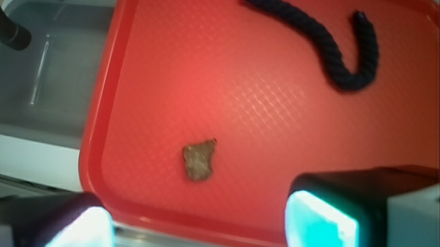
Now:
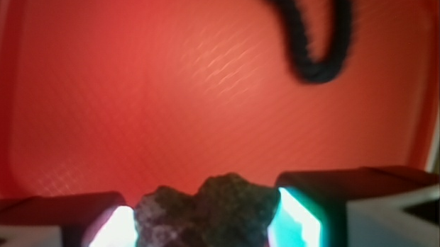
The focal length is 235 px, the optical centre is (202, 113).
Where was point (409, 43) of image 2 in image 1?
[427, 54]
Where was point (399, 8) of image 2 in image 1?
[412, 26]
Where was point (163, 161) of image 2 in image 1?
[228, 164]
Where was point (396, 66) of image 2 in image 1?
[421, 73]
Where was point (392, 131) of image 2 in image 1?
[432, 132]
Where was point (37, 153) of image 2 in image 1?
[124, 159]
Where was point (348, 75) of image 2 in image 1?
[380, 84]
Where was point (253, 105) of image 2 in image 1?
[301, 113]
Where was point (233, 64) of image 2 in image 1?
[280, 80]
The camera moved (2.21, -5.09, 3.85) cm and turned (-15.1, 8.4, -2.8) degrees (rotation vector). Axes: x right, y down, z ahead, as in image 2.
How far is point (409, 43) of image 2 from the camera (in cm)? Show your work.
Same point in image 1: (427, 54)
Lens distortion: too large to triangulate
Depth: about 20.5 cm
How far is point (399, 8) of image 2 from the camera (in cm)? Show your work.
Same point in image 1: (412, 26)
Lens distortion: too large to triangulate
Depth: about 19.7 cm
